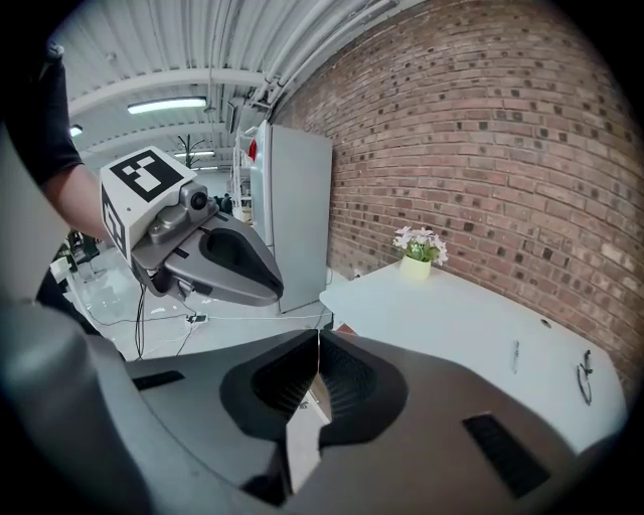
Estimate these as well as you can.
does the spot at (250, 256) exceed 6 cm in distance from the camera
yes
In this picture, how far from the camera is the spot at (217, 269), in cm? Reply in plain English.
The z-distance from the camera to the spot at (217, 269) is 11.7 cm.
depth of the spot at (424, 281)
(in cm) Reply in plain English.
Measured from the camera, the spot at (424, 281) is 55.4 cm away.
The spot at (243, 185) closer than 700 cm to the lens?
yes
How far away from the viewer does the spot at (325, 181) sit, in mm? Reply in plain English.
From the lens, the spot at (325, 181) is about 1162 mm away.
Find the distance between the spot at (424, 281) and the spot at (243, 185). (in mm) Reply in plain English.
A straight line from the spot at (424, 281) to the spot at (243, 185) would be 3446 mm long.
